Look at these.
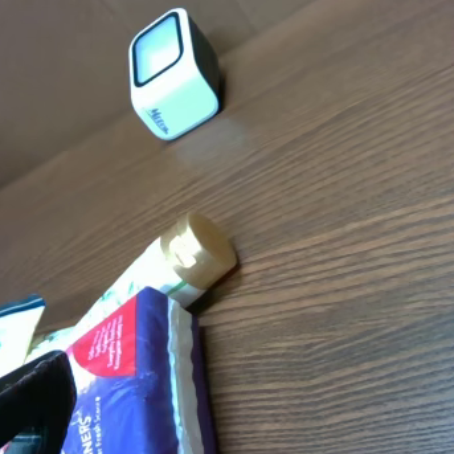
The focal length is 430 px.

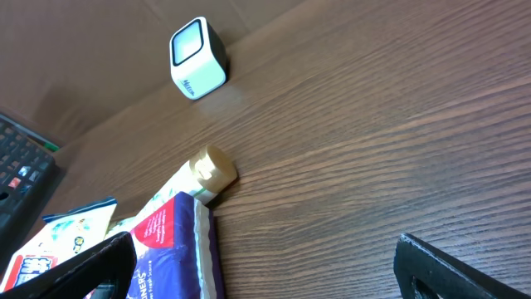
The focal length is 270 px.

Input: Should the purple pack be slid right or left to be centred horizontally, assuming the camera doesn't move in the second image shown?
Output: right
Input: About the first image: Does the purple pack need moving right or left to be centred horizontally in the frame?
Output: right
